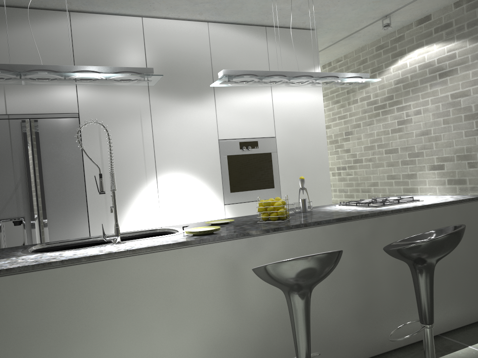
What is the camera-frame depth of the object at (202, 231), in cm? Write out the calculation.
Opposite edges: (185, 231), (220, 229)
Real span across the line of sight ≈ 21.4 cm
Span in the image = √((220 − 185)² + (231 − 229)²) = 35 px
Focal length ≈ 410 px
Depth = focal length × real span / span in the image = 410 × 21.4 / 35 = 250.7 cm
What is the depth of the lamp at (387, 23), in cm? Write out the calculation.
Opposite edges: (387, 15), (387, 30)
Real span across the line of sight ≈ 16.8 cm
Span in the image = 30 − 15 = 15 px
Depth = focal length × real span / span in the image = 410 × 16.8 / 15 = 459.2 cm
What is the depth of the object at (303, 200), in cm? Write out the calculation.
Opposite edges: (301, 176), (306, 211)
Real span across the line of sight ≈ 28.6 cm
Span in the image = √((306 − 301)² + (211 − 176)²) = 35 px
Depth = focal length × real span / span in the image = 410 × 28.6 / 35 = 335.0 cm
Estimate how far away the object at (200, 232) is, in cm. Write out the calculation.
Opposite edges: (185, 233), (220, 229)
Real span across the line of sight ≈ 21.0 cm
Span in the image = √((220 − 185)² + (233 − 229)²) = 35 px
Depth = focal length × real span / span in the image = 410 × 21.0 / 35 = 246.0 cm
